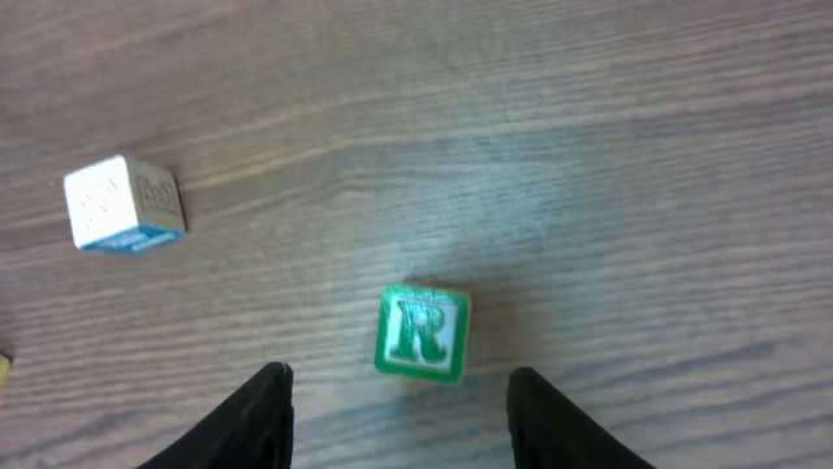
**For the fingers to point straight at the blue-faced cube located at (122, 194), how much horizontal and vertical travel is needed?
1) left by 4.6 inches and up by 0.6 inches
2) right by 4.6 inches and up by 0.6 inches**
1

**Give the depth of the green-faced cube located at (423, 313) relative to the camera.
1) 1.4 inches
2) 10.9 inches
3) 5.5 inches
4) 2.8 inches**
3

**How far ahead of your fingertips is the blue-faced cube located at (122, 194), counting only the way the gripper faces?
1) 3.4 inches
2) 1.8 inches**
1

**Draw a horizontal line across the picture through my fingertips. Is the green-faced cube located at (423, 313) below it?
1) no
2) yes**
1

